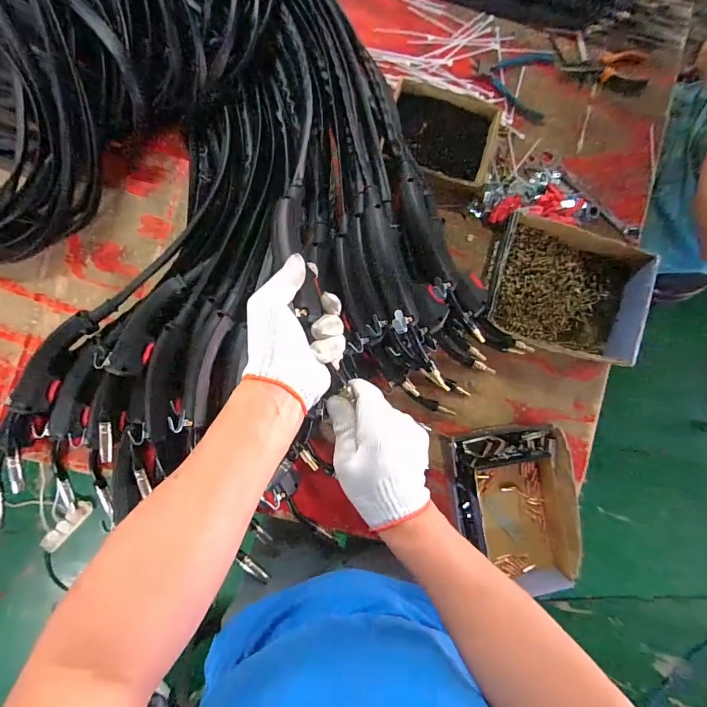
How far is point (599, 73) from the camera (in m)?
0.694
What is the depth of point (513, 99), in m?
0.675
